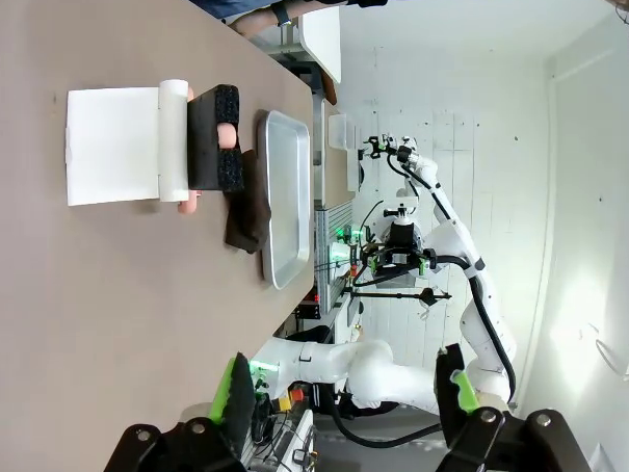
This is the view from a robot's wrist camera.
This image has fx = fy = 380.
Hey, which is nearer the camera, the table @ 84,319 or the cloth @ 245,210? the table
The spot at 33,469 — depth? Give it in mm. 210 mm
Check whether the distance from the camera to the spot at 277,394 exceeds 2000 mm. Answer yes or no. no
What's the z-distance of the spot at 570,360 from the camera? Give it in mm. 2610 mm
